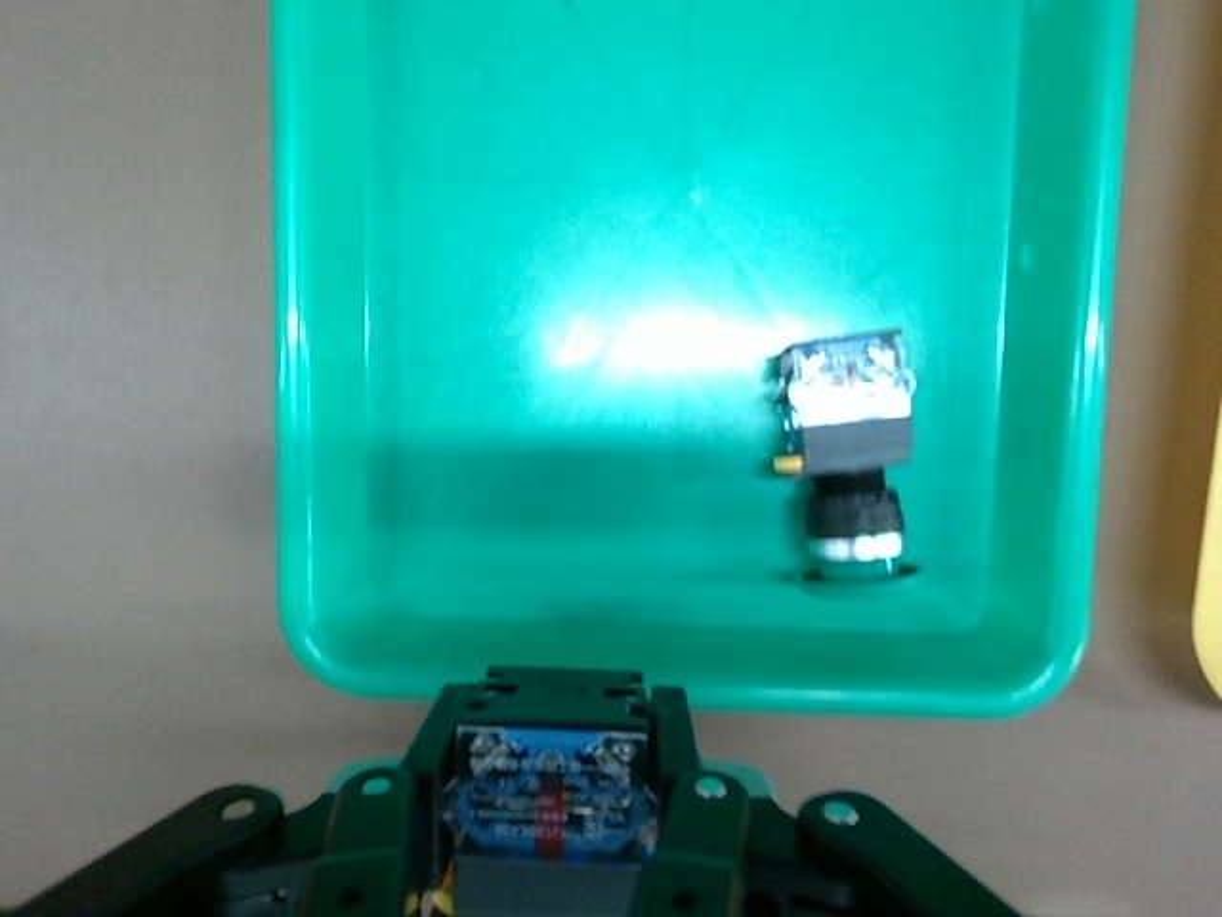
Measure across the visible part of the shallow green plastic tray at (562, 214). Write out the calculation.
Physical size: about 24.7 cm
Edge pixels: (279, 357), (1102, 357)
Apparent size = 1102 - 279 = 823 px
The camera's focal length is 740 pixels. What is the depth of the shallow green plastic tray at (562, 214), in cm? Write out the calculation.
Depth = focal length * physical size / apparent size = 740 * 24.7 / 823 = 22.2 cm
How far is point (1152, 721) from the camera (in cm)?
24.9
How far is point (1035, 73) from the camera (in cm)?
22.8
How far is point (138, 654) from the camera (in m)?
0.263
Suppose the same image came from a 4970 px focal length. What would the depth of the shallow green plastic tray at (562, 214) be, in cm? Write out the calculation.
Depth = focal length * physical size / apparent size = 4970 * 24.7 / 823 = 149.2 cm
